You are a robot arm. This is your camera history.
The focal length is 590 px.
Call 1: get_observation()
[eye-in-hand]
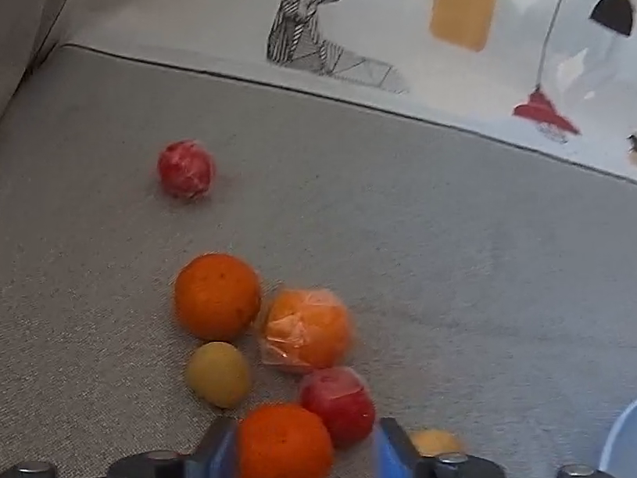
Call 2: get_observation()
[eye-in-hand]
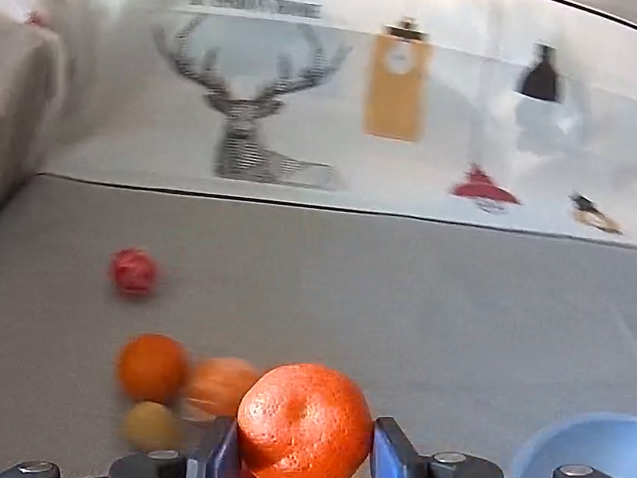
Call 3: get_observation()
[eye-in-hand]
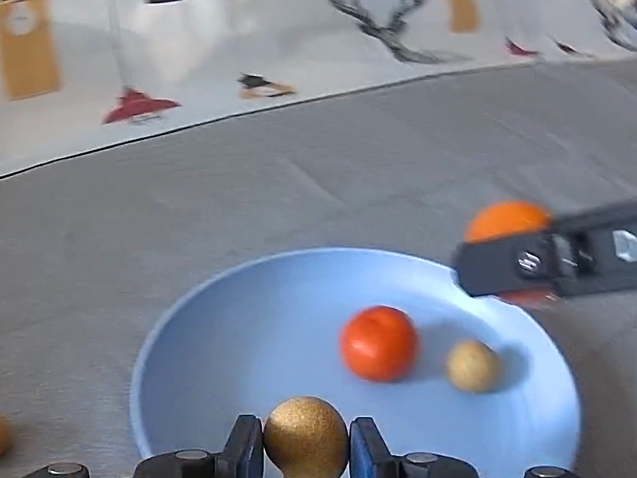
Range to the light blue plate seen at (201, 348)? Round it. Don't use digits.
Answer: eleven inches
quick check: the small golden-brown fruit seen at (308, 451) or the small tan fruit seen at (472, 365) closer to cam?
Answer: the small golden-brown fruit
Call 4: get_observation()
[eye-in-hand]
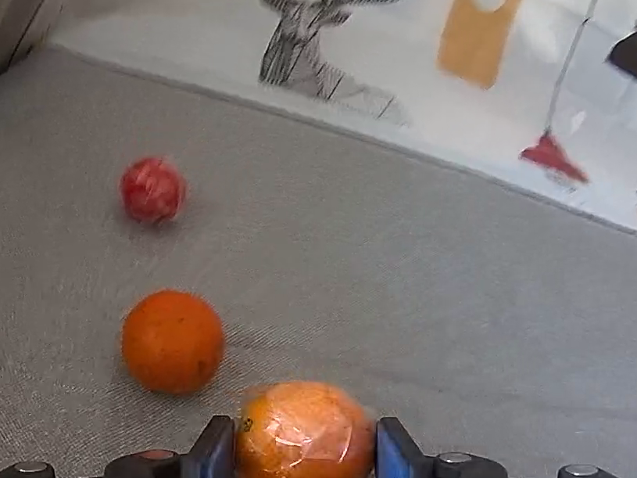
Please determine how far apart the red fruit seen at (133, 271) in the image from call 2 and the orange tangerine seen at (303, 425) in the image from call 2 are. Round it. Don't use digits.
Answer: ten inches
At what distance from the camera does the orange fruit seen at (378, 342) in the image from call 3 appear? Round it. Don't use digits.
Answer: eleven inches
